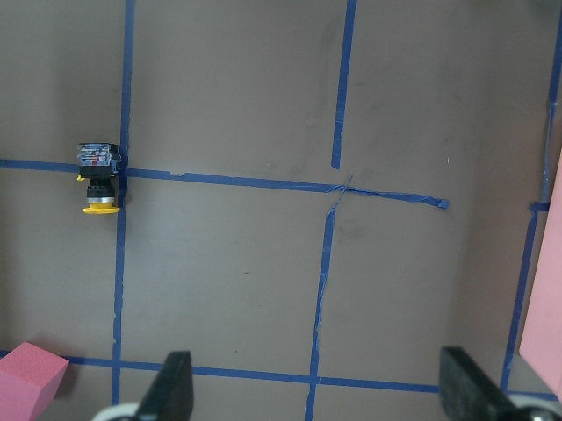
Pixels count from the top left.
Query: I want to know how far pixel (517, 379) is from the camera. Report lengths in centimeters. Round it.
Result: 50 cm from the camera.
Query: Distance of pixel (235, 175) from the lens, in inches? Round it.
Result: Looks like 18 in.
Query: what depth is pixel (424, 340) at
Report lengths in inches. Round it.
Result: Approximately 19 in.
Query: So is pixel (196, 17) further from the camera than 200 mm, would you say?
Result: Yes
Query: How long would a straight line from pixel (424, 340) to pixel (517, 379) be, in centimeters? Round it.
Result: Around 13 cm.
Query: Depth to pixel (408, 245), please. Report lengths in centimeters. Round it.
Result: Roughly 48 cm from the viewpoint.
